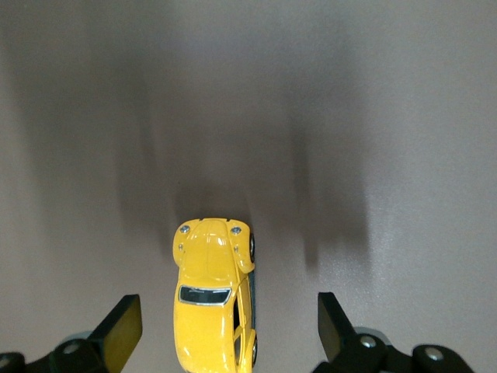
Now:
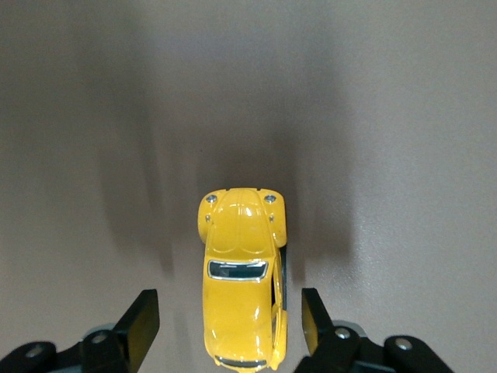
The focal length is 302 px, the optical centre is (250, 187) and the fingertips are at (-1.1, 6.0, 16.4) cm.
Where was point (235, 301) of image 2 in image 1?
[202, 323]
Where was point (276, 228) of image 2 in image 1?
[240, 258]
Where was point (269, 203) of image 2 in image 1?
[235, 235]
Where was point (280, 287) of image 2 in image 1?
[246, 308]
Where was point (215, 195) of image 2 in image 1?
[188, 225]
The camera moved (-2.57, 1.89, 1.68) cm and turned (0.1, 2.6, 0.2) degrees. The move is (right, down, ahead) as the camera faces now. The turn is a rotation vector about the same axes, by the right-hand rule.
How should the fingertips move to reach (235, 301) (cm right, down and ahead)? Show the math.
Same point in image 1: (202, 323)
Lens distortion: small
With the camera's turn undone = (202, 323) rotated by (-0.1, -2.6, -0.2) degrees = (188, 325)
Disparity in x = 188 - 235 = -47 px
Pixels from centre = 188 - 250 = -62 px
Depth = (focal length · move right - pixels from centre · move ahead) / disparity = (302 · (-2.57) - (-62) · 1.68) / (-47) = (-776.14 - (-104.16)) / (-47) = -671.98 / (-47) = 14.3 cm
Right of the camera = (x - centre x) · depth / focal length = (235 - 250) · 14.3 / 302 = -0.7 cm
Down from the camera = (y - centre y) · depth / focal length = (301 - 187) · 14.3 / 302 = 5.4 cm
Offset = (right, down, depth) - fingertips = (-0.7, 5.4, 14.3) - (-1.1, 6.0, 16.4) = (0.4, -0.6, -2.1) cm
If I closed now, would that point be between the fingertips? yes
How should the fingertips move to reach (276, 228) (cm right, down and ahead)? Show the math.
Same point in image 1: (240, 258)
Lens distortion: small
With the camera's turn undone = (240, 258) rotated by (-0.1, -2.6, -0.2) degrees = (226, 259)
Disparity in x = 226 - 276 = -50 px
Pixels from centre = 226 - 250 = -24 px
Depth = (focal length · move right - pixels from centre · move ahead) / disparity = (302 · (-2.57) - (-24) · 1.68) / (-50) = (-776.14 - (-40.32)) / (-50) = -735.82 / (-50) = 14.7 cm
Right of the camera = (x - centre x) · depth / focal length = (276 - 250) · 14.7 / 302 = 1.3 cm
Down from the camera = (y - centre y) · depth / focal length = (228 - 187) · 14.7 / 302 = 2.0 cm
Offset = (right, down, depth) - fingertips = (1.3, 2.0, 14.7) - (-1.1, 6.0, 16.4) = (2.4, -4.0, -1.7) cm
If I closed now, would that point be between the fingertips? no
